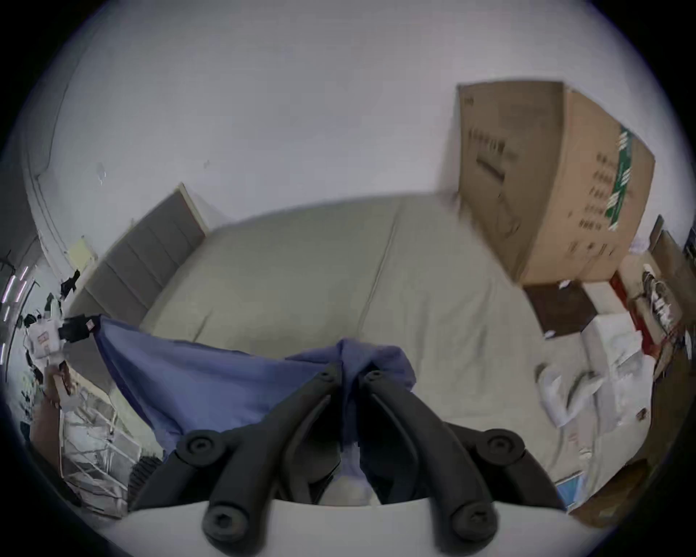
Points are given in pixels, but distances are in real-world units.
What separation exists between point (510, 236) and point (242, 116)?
3.800ft

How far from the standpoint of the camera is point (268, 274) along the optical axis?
710 mm

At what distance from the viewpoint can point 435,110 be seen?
1.999 ft

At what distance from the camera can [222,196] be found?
99.7 centimetres

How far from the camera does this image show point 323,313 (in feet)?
1.751

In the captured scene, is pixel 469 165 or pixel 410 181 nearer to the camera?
pixel 469 165

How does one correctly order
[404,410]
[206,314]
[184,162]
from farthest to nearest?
[184,162]
[206,314]
[404,410]

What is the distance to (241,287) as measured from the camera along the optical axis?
0.687 meters

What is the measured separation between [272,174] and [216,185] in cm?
37.6

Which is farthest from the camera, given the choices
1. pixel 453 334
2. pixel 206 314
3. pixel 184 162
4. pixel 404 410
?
pixel 184 162

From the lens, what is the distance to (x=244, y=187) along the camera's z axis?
957 millimetres

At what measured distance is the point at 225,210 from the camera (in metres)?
1.066

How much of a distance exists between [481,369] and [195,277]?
1.143m

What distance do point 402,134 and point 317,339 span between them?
2.783ft

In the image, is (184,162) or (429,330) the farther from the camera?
(184,162)

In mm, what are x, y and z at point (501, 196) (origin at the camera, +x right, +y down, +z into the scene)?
(438, -235, 449)

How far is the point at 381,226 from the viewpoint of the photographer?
31.26 inches

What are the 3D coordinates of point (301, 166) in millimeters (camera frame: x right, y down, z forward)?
(-221, -529, 867)

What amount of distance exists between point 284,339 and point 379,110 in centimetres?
90.1

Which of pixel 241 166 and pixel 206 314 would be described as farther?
pixel 241 166

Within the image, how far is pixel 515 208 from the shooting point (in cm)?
39.1

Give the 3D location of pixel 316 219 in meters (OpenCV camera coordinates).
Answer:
(-0.150, -0.287, 0.956)

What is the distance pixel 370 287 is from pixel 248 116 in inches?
37.02
